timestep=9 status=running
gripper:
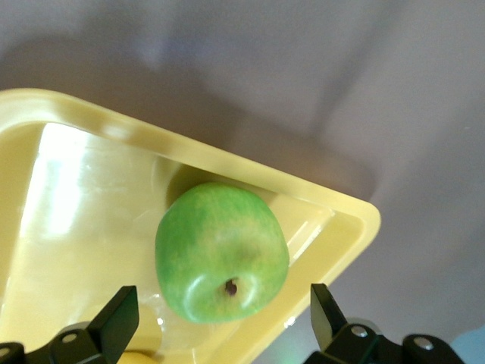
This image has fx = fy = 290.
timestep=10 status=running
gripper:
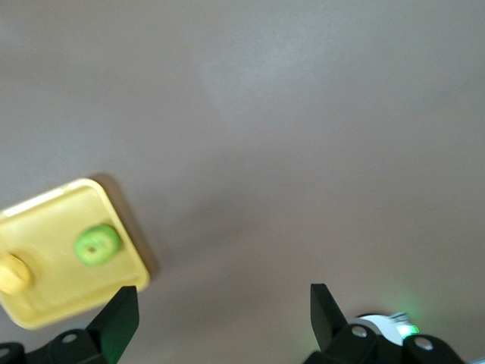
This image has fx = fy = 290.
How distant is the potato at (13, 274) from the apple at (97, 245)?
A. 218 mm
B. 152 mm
A
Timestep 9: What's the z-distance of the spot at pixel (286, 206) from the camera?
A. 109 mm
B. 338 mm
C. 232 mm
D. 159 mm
C
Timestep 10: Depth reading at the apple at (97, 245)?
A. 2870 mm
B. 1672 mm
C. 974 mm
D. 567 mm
D
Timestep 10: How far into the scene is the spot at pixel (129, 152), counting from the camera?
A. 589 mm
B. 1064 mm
A
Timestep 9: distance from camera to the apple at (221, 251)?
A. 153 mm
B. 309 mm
A
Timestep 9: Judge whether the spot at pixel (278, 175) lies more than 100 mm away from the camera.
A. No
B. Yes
B
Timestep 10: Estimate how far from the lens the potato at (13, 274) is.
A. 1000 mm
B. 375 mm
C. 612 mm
C
